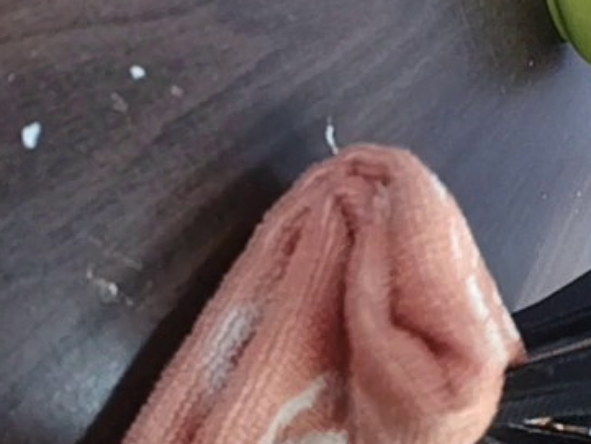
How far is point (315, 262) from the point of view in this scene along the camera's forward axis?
0.091m

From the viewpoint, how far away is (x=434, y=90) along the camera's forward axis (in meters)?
0.157

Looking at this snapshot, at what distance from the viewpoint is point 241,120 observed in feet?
0.334

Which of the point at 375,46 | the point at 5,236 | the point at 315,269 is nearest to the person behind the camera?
the point at 5,236

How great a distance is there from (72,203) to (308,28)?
0.220ft

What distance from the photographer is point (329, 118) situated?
4.74 inches

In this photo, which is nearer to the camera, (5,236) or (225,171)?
(5,236)

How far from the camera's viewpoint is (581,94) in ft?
0.957

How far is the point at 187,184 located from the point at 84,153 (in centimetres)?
2.0

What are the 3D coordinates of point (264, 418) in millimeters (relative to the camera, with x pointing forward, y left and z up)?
(78, 5, -29)

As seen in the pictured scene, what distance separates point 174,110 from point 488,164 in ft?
0.414

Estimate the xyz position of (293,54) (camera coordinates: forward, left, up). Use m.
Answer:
(0.113, 0.000, 0.035)

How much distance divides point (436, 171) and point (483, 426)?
85 millimetres

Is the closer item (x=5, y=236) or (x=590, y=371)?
(x=5, y=236)

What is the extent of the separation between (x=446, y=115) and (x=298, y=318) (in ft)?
0.323

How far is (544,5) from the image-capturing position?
25.2 cm

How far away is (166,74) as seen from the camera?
0.090 meters

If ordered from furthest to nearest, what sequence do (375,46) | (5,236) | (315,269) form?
1. (375,46)
2. (315,269)
3. (5,236)

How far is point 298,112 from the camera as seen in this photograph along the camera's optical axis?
4.47 inches

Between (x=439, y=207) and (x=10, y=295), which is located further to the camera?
(x=439, y=207)

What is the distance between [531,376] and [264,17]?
0.095 metres

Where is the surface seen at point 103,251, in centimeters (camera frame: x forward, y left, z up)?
(8.0, 2.9, -0.4)

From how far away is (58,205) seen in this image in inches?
2.96
